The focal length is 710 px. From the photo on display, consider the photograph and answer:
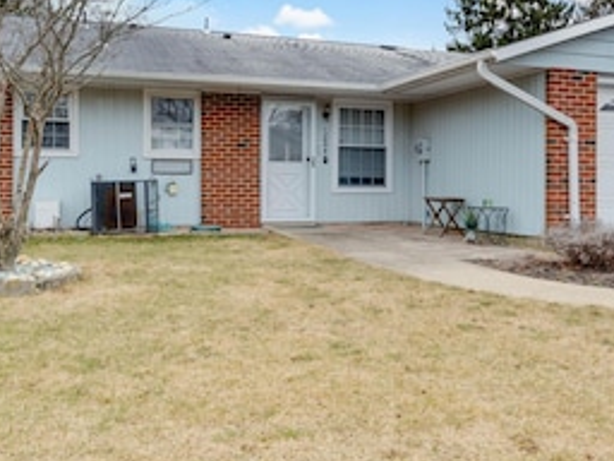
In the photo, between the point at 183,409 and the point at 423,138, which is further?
the point at 423,138

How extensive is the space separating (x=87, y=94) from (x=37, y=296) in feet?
18.9

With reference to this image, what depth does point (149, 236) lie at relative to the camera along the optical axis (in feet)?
34.8

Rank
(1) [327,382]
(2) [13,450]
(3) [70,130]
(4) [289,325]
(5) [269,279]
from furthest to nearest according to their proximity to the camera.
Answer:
(3) [70,130] → (5) [269,279] → (4) [289,325] → (1) [327,382] → (2) [13,450]

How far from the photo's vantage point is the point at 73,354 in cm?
445

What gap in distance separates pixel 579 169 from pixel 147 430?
25.1ft

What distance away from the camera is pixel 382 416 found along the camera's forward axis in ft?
11.2

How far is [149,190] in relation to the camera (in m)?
11.3

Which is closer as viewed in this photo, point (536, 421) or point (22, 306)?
point (536, 421)

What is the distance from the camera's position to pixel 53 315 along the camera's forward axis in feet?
17.8

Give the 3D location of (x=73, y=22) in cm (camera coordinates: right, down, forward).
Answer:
(-238, -213, 715)

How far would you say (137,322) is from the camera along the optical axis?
17.1 feet

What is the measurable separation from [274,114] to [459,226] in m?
3.62

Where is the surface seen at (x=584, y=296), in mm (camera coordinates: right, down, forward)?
(2437, 567, 6193)

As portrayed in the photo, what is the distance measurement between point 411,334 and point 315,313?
0.93 metres

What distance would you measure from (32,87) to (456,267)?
17.1ft

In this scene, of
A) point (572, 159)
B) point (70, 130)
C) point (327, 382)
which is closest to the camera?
point (327, 382)

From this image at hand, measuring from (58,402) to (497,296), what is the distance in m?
3.88

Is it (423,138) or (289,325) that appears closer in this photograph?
(289,325)

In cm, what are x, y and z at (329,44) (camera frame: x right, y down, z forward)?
(52, -413, 1538)

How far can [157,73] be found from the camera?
34.4 feet

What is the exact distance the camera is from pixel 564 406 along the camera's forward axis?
139 inches

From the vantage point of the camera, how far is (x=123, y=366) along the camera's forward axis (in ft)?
13.8
